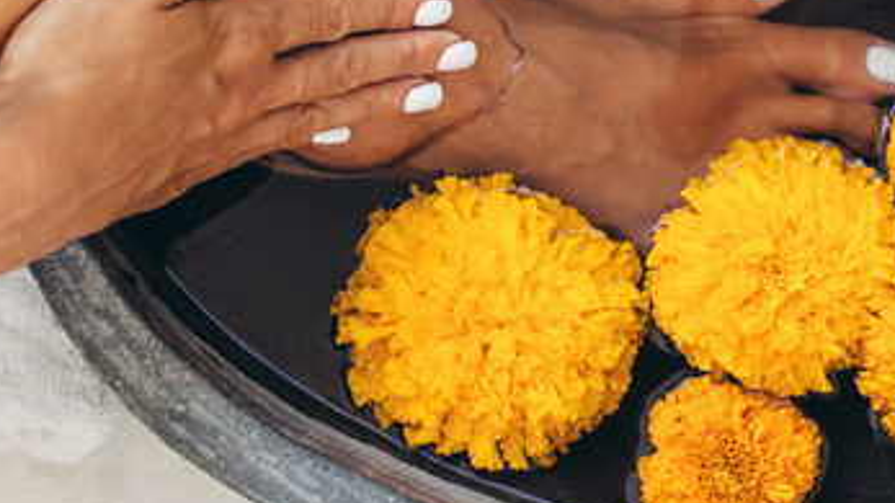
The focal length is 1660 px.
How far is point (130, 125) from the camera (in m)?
0.52
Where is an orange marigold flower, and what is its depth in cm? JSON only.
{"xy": [491, 321], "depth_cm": 59.7}
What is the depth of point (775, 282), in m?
0.60
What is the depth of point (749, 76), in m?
0.72
